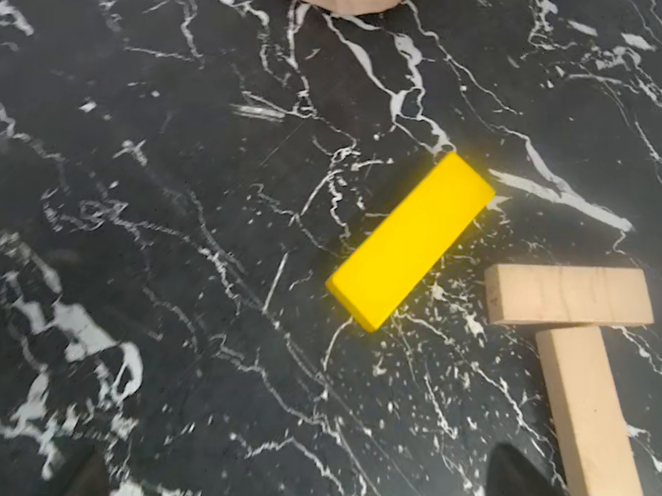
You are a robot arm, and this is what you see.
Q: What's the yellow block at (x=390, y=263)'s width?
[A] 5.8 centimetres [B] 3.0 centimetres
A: B
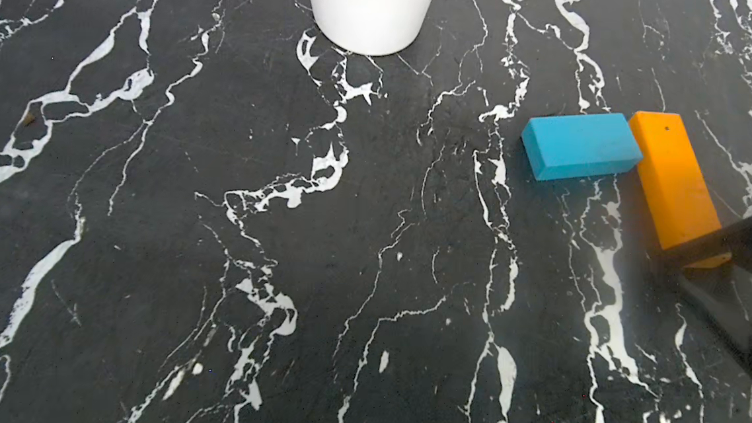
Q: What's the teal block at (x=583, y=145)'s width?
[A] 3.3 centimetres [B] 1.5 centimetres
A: A
